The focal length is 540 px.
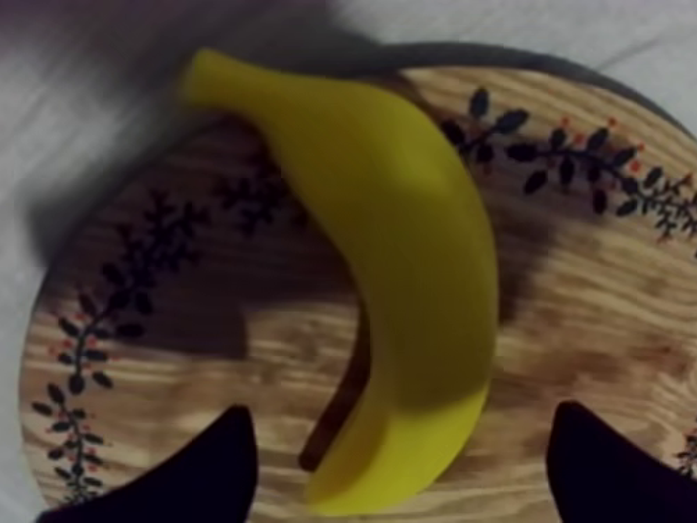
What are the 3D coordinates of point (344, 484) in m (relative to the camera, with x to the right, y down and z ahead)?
(-0.002, 0.071, 0.162)

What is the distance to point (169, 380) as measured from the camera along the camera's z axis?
156mm

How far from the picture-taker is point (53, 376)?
0.489 feet

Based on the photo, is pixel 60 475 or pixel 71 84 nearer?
pixel 71 84

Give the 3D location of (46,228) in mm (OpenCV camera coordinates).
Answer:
(-88, -10, 138)

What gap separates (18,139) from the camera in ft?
0.410

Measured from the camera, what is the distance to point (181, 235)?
134 millimetres

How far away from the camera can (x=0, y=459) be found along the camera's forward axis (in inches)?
7.06

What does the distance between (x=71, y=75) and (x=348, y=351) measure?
0.362 feet

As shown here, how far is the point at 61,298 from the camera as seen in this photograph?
137 millimetres

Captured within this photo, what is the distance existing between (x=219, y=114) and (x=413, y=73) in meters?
0.049

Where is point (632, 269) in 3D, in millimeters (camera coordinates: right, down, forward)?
(89, 2, 153)

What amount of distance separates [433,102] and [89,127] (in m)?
0.088

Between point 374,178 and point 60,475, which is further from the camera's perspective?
point 60,475

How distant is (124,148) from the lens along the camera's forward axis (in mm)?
131

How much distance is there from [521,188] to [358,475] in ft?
0.321

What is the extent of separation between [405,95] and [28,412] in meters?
0.155

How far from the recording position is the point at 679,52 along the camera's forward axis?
0.131 meters

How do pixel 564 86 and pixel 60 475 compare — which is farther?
pixel 60 475

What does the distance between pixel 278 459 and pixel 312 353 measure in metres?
0.050

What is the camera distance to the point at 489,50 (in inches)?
5.01
